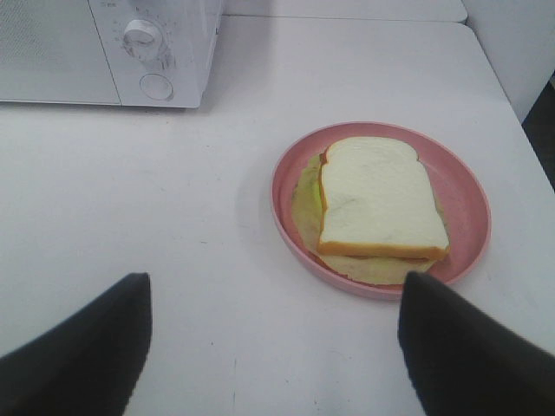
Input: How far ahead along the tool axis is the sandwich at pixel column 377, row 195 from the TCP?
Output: About 26.5 centimeters
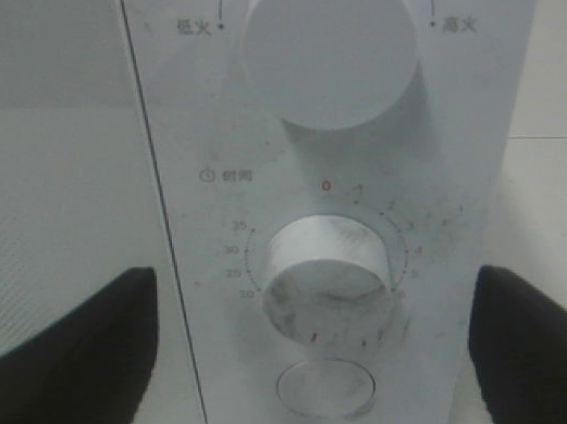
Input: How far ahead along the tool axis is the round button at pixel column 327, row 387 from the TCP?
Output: About 5.8 centimeters
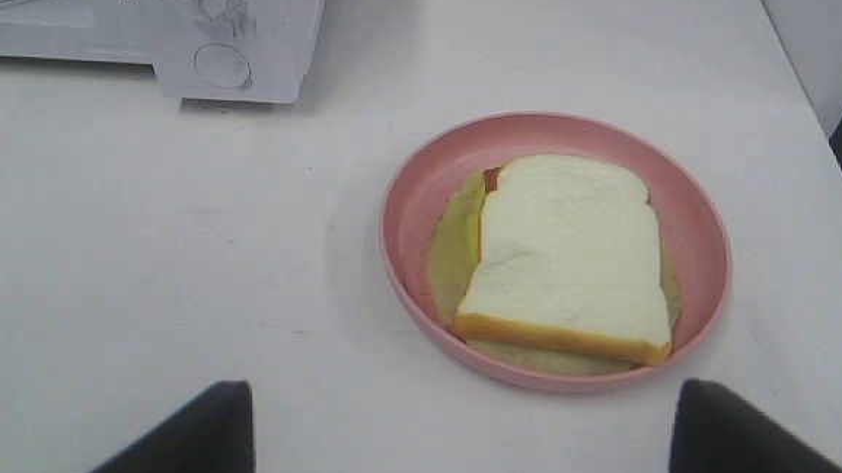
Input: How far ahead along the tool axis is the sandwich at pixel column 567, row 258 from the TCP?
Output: About 26.2 centimeters
